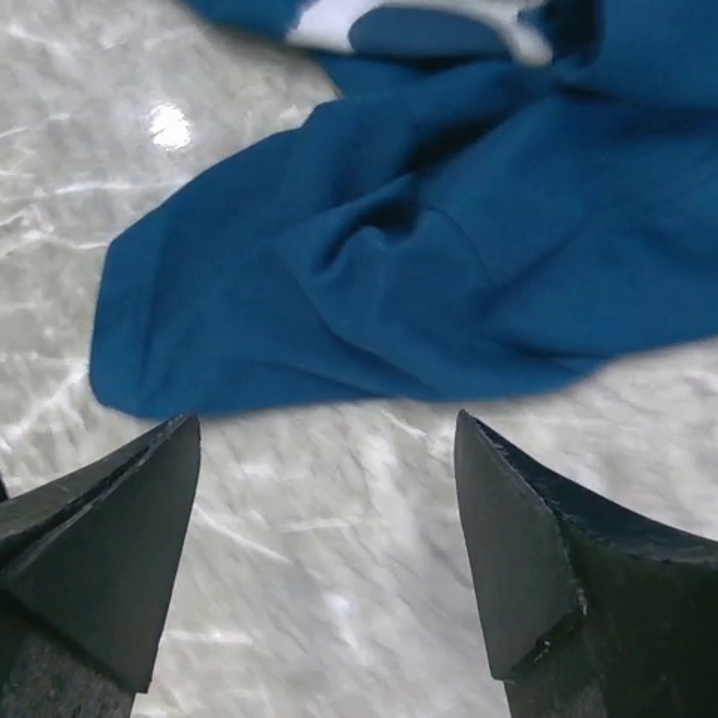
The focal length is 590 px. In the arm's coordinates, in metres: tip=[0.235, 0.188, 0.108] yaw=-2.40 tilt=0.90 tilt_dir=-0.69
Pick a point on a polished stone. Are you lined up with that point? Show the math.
Polished stone: pixel (39, 120)
Going straight down, the gripper lands at: (378, 403)
Offset right in the image: about -0.166 m
Offset up in the image: about 0.137 m
Image right, in the arm's axes = (cos(yaw), sin(yaw)) = (cos(-2.40), sin(-2.40)) = (-0.737, -0.675)
Image up, in the arm's axes = (-sin(yaw), cos(yaw)) = (0.675, -0.737)
Move = offset right * image right + offset up * image up = -0.166 * (-0.737, -0.675) + 0.137 * (0.675, -0.737) = (0.215, 0.011) m
Goal = tip + move = (0.235, 0.188) + (0.215, 0.011) = (0.450, 0.199) m
Distance to move = sqrt(0.215^2 + 0.011^2) = 0.215 m
Lined up (within 0.02 m)? 0.215 >= 0.02, so no
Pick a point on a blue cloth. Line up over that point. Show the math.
Blue cloth: pixel (488, 225)
Going straight down, the gripper lands at: (378, 403)
Offset right in the image: about 0.044 m
Offset up in the image: about 0.063 m
Image right, in the arm's axes = (cos(yaw), sin(yaw)) = (cos(-2.40), sin(-2.40)) = (-0.737, -0.675)
Image up, in the arm's axes = (-sin(yaw), cos(yaw)) = (0.675, -0.737)
Move = offset right * image right + offset up * image up = 0.044 * (-0.737, -0.675) + 0.063 * (0.675, -0.737) = (0.010, -0.076) m
Goal = tip + move = (0.235, 0.188) + (0.010, -0.076) = (0.245, 0.112) m
Distance to move = sqrt(0.010^2 + (-0.076)^2) = 0.077 m
Lined up before moving (within 0.02 m)? 0.077 >= 0.02, so no
